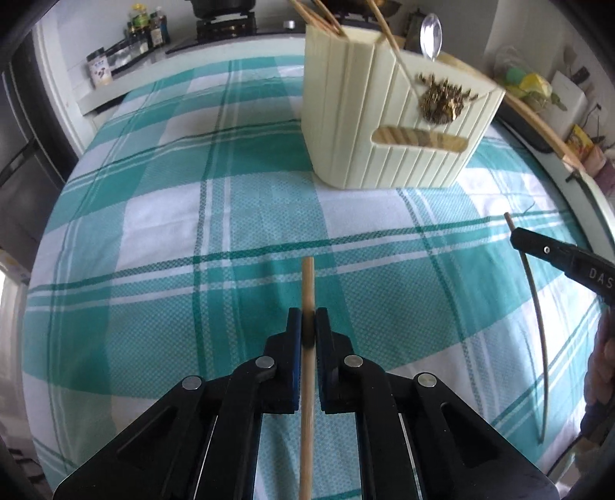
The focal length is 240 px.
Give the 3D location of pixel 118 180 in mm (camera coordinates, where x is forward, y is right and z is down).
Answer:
(201, -215, -85)

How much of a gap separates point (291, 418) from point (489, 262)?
206mm

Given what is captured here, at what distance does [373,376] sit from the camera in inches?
2.81

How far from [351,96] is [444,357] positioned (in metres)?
0.182

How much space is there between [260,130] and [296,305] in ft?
0.664

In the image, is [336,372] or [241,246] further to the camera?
[241,246]

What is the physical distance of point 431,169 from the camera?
18.5cm

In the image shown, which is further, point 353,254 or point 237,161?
point 237,161

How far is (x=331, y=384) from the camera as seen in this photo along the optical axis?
7.3 cm

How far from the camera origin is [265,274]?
15.7cm

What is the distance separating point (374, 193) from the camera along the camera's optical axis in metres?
0.199

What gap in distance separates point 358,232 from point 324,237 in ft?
0.086

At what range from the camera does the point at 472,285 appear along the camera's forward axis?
0.159 meters

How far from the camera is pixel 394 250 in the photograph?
171 mm

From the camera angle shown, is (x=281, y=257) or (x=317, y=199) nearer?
(x=281, y=257)

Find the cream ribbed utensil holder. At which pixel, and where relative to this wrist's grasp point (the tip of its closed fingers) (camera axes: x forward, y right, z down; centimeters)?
(385, 126), offset (1.2, 5.6, -12.5)

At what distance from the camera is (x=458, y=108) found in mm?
124

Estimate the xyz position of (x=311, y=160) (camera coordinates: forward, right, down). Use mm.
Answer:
(209, 6, -87)
